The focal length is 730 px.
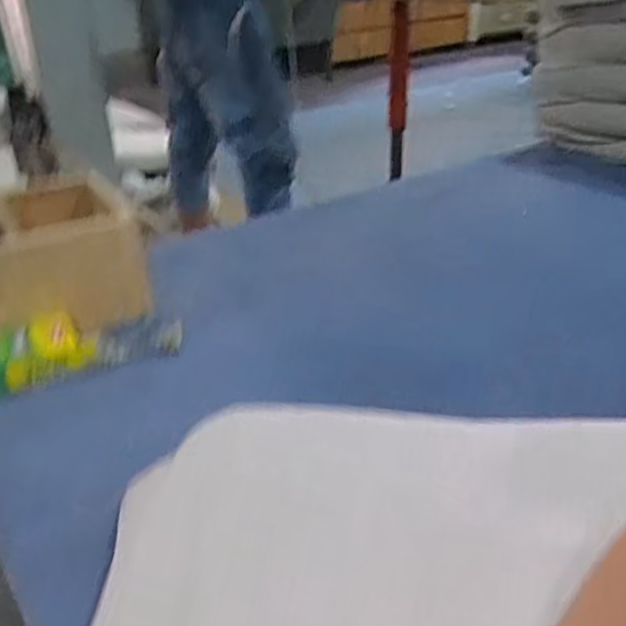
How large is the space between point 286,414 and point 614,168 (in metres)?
0.937

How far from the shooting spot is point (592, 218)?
1.184 metres

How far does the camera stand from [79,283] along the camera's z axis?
0.828m

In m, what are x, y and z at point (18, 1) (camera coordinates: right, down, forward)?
(-0.537, -0.569, 1.393)

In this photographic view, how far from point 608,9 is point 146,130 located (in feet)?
6.072

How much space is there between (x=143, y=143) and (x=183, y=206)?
2.844 ft

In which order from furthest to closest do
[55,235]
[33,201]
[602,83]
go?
[602,83] > [33,201] > [55,235]

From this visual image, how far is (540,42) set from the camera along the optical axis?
1299 mm

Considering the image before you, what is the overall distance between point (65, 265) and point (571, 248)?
784mm

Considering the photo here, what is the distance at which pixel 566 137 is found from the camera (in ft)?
4.481

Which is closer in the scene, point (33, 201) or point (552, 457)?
point (552, 457)

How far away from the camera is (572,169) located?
1.289 metres

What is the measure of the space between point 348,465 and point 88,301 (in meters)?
0.429

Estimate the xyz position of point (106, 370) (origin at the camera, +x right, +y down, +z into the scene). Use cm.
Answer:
(-22.5, 6.4, 80.9)

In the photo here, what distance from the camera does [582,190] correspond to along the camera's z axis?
4.019ft

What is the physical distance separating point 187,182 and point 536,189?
37.74 inches

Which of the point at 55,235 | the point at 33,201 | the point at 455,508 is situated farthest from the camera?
the point at 33,201

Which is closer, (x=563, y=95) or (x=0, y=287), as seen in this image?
(x=0, y=287)

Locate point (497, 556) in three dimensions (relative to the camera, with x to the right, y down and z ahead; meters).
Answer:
(0.124, 0.163, 0.476)

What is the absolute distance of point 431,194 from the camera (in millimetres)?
1228

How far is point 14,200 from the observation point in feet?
3.072

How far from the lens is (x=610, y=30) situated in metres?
1.232
